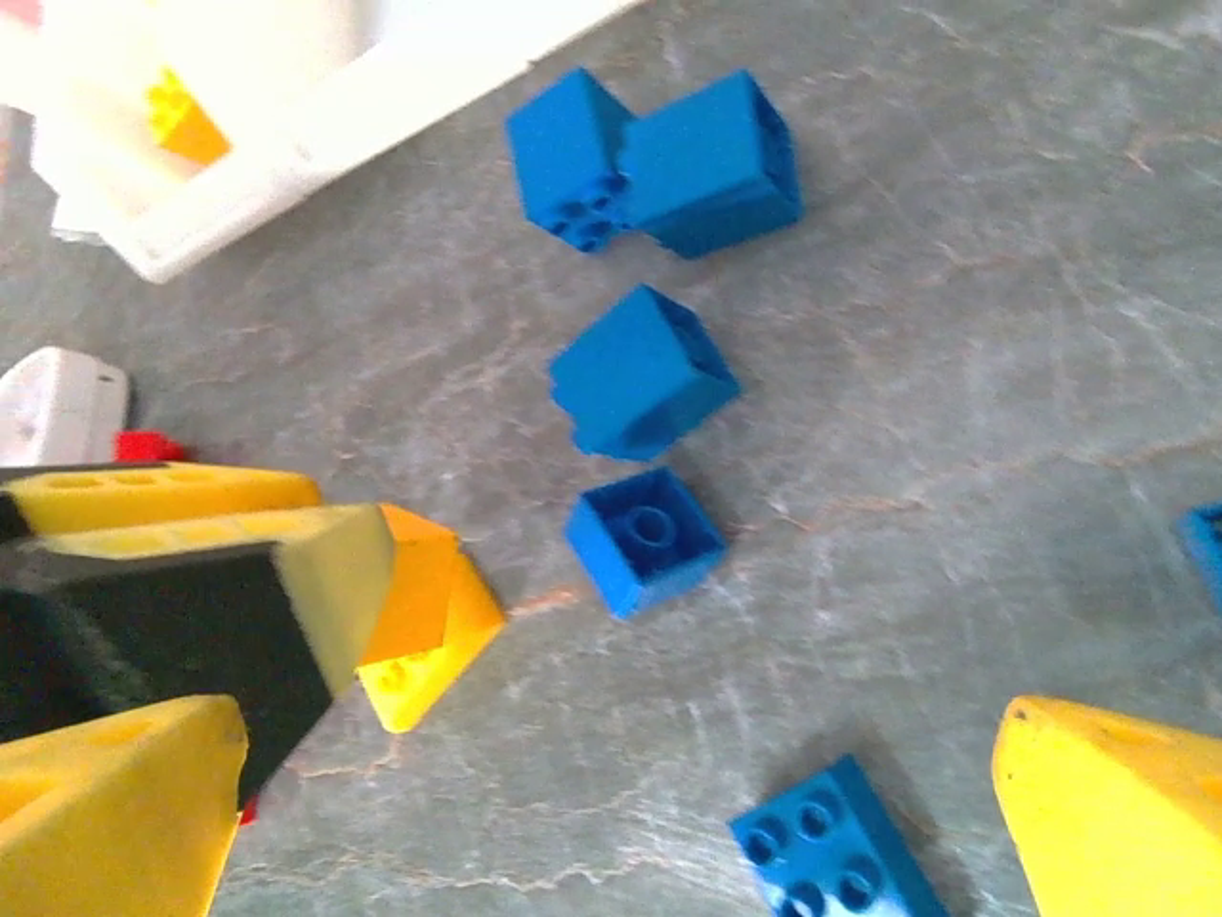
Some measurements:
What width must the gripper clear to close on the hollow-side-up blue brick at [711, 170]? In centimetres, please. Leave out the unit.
5

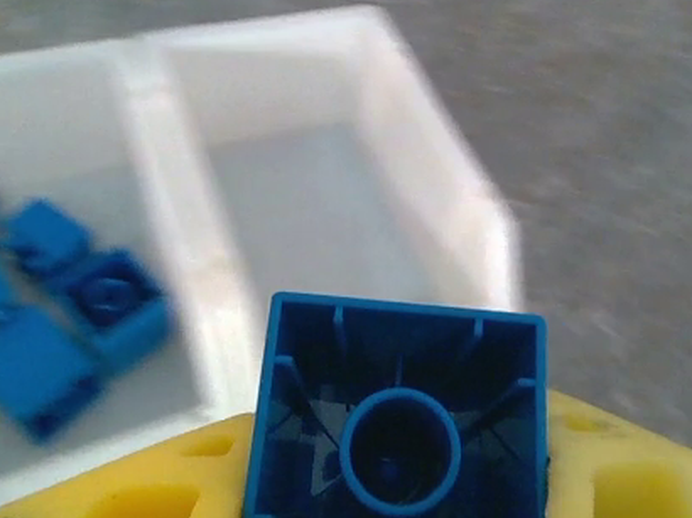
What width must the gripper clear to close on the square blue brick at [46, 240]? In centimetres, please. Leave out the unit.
3

